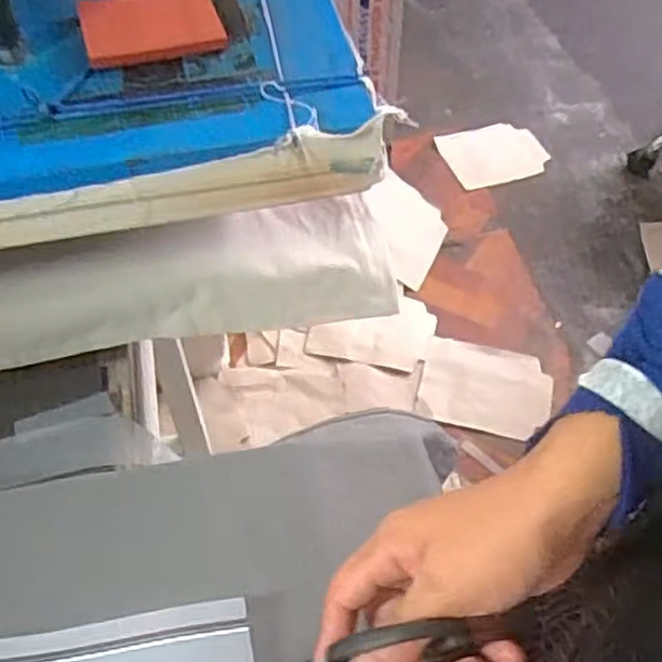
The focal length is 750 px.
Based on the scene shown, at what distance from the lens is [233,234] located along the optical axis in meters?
0.57

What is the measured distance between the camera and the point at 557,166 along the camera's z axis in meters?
2.11

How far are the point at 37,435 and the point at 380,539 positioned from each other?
34.3 cm

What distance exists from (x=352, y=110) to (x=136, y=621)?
1.054 ft

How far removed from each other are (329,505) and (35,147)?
0.919 ft

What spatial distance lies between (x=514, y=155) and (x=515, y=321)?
65.6 centimetres

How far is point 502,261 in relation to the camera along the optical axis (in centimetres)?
189.6

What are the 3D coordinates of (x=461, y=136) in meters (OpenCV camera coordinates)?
(0.379, -0.562, 2.216)

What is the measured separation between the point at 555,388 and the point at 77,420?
1230 millimetres

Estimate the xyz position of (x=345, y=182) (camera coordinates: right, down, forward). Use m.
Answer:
(0.009, -0.095, 0.488)

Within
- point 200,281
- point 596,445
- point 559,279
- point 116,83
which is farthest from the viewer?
point 559,279

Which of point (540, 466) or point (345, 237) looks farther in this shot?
point (345, 237)

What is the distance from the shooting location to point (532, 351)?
169.9 cm

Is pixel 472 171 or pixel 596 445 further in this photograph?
pixel 472 171

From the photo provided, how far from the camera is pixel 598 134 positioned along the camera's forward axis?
89.44 inches

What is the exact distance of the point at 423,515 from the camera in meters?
0.34

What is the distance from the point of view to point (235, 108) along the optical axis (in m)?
0.48

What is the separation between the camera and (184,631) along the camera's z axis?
1.211 feet

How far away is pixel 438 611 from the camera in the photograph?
30.7cm

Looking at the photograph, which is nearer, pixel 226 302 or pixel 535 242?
pixel 226 302

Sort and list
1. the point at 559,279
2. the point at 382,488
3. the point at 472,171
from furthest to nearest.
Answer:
the point at 472,171 → the point at 559,279 → the point at 382,488

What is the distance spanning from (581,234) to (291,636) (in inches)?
69.97

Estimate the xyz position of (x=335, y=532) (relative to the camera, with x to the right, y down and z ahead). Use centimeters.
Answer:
(0.3, 11.7, 42.7)
